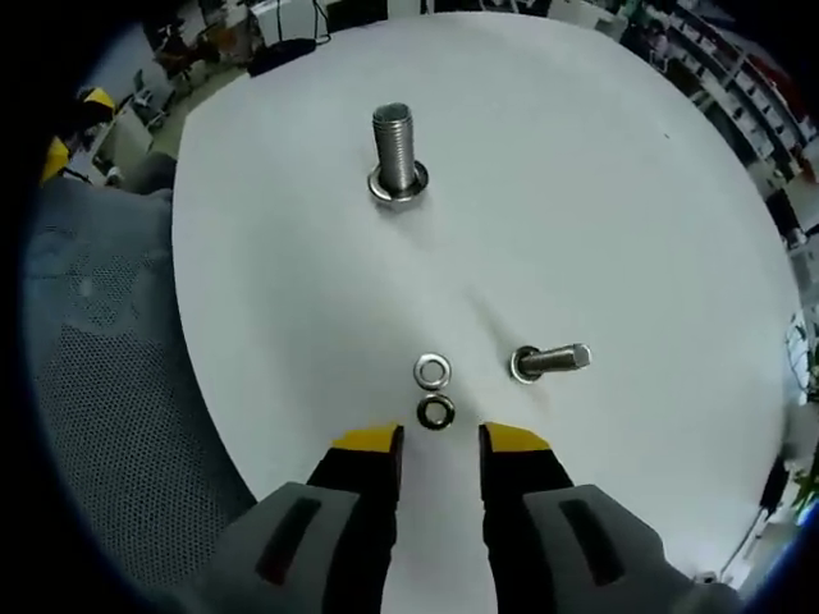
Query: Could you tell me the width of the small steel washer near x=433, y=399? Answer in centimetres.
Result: around 1.9 centimetres
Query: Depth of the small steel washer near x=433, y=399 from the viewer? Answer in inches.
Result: around 5.3 inches
